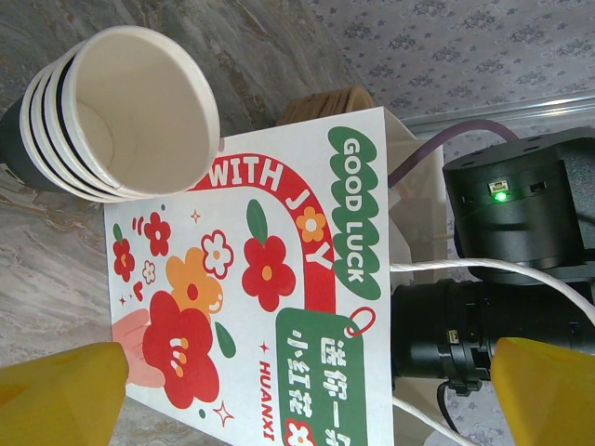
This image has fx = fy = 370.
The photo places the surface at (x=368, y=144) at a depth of 0.176 m.
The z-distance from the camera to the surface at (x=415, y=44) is 0.668 m.
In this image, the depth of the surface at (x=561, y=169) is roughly 0.155 m.
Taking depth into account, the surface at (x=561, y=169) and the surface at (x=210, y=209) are 0.196 m apart.
